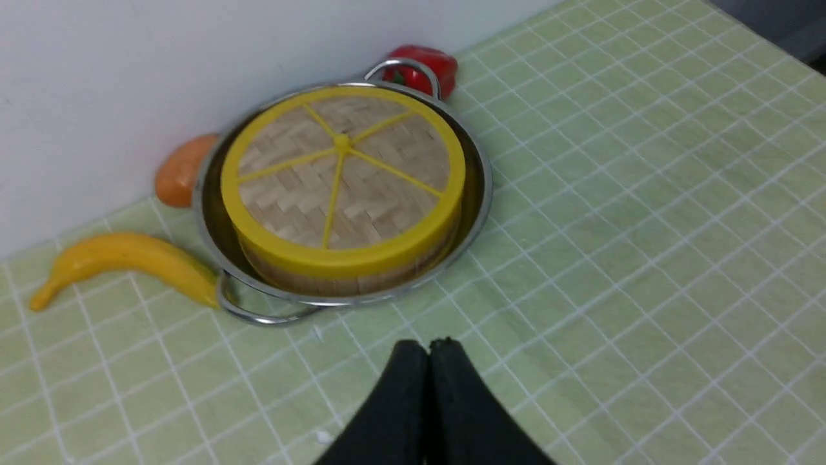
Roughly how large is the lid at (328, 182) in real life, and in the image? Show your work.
Physical size ≈ 19.8 cm
Opposite edges: (221, 186), (464, 177)
Apparent size = √((464 − 221)² + (186 − 177)²) = 243 px
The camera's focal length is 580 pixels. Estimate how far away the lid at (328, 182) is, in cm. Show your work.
Depth = focal length × physical size ÷ apparent size = 580 × 19.8 ÷ 243 = 47.3 cm
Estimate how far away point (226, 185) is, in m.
0.473
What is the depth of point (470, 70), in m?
0.718
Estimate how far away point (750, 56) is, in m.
0.748
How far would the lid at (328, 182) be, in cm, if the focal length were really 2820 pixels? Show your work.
Depth = focal length × physical size ÷ apparent size = 2820 × 19.8 ÷ 243 = 229.8 cm
